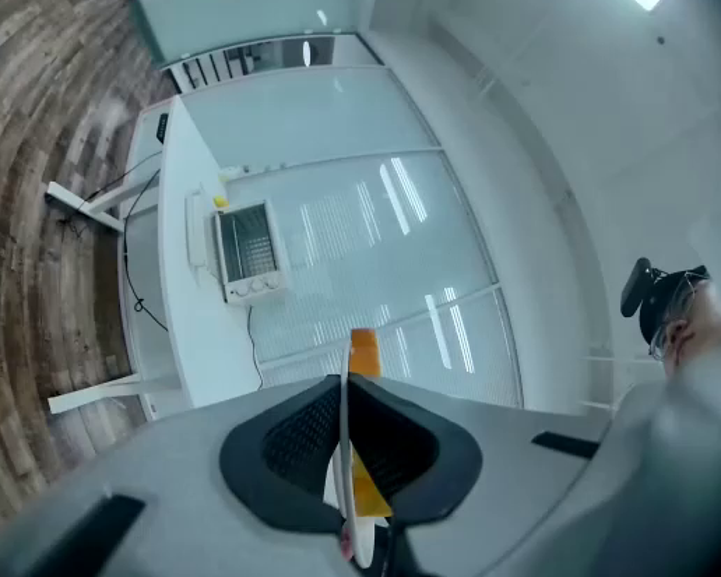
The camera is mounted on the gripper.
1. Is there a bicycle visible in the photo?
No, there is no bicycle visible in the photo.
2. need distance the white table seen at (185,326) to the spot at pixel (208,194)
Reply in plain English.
Approximately 62.5 centimeters.
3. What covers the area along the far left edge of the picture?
It is a floor with a brown wood-plank appearance.
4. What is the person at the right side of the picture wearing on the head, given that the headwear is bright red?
The headwear is not bright red; the person is wearing a dark cap.
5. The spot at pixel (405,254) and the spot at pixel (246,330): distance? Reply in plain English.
Somewhere around 95.3 centimeters.
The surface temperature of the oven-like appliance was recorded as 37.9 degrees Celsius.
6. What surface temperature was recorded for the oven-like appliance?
The recorded surface temperature of the oven-like appliance was 37.9 degrees Celsius.
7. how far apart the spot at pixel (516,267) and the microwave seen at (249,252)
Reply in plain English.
Close to 179.3 centimeters.
